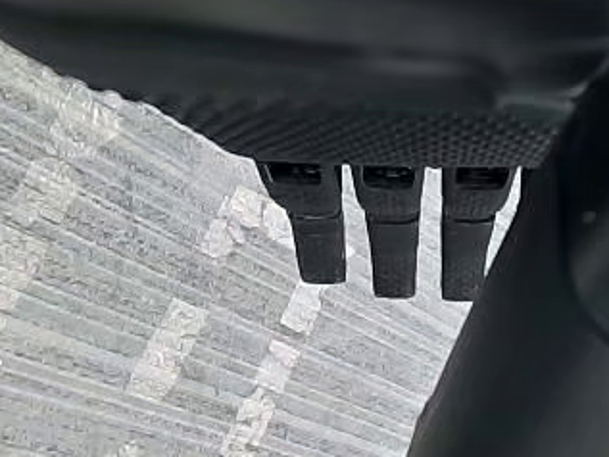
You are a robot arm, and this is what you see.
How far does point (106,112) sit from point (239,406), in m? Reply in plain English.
Point (239,406) and point (106,112) are 0.323 m apart.
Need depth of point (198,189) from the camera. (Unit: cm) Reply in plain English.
Seen from the camera, point (198,189) lies at a depth of 65.6 cm.
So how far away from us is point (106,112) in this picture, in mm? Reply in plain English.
The estimated depth of point (106,112) from the camera is 624 mm.
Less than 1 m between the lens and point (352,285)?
yes
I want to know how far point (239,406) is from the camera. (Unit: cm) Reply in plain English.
The z-distance from the camera to point (239,406) is 65.7 cm.
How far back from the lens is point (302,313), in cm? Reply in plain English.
In camera coordinates, point (302,313) has a depth of 69.8 cm.
